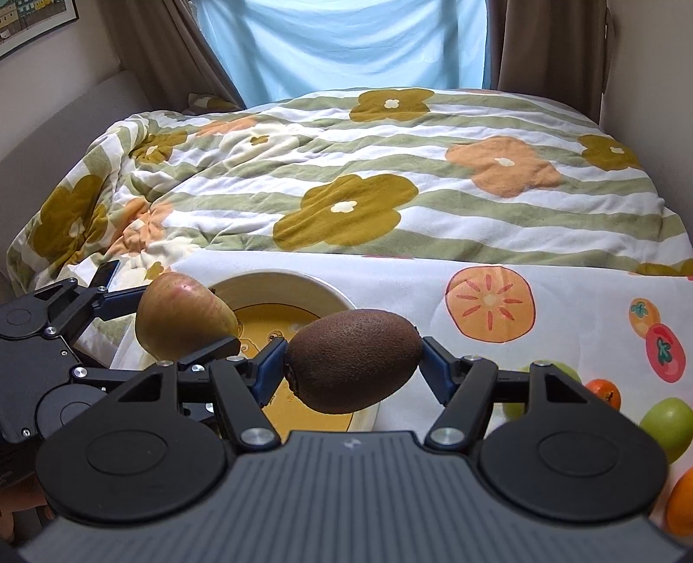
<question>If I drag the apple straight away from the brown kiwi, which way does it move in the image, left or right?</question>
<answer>Left</answer>
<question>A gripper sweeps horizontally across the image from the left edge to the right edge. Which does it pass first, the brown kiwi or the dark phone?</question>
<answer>The dark phone</answer>
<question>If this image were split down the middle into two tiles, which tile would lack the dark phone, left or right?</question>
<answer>Right</answer>
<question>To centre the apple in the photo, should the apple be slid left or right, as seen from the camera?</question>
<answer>Right</answer>
